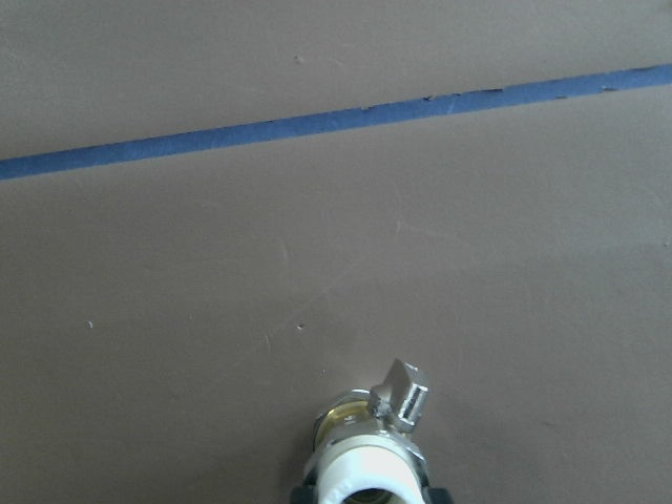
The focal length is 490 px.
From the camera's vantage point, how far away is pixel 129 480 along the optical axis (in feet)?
0.77

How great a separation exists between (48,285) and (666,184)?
0.31 meters

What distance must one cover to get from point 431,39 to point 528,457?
0.21 metres

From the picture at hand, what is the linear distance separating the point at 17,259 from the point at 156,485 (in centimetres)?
13.0

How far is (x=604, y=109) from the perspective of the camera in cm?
24.0

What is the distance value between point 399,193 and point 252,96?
0.09m

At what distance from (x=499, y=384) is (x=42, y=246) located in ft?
0.77

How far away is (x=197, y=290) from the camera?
0.24 m

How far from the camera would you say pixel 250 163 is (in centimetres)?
24.1

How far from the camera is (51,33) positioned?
245 millimetres

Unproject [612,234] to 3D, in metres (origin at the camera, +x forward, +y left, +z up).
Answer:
(0.238, -0.135, 0.009)

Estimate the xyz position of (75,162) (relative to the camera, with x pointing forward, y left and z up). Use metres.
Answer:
(0.242, 0.130, 0.046)

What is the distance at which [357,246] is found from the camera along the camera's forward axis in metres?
0.24

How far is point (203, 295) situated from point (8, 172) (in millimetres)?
116

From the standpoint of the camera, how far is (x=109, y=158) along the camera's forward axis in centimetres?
24.2

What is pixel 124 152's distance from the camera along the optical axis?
0.24m

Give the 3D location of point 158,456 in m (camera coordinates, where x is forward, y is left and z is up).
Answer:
(0.236, 0.086, -0.098)

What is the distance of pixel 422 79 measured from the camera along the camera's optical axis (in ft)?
0.79
